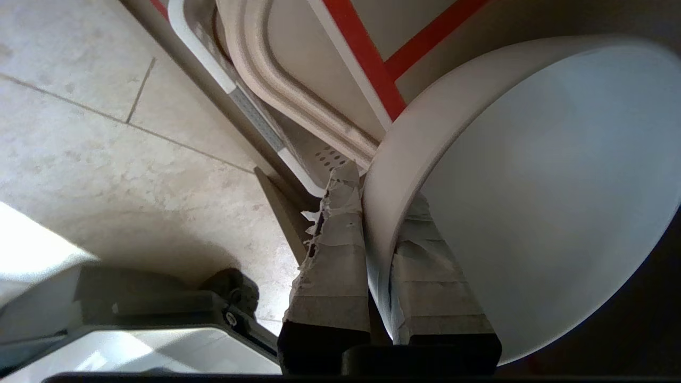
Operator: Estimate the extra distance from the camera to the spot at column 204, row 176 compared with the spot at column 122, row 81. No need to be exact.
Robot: Just about 5 inches.
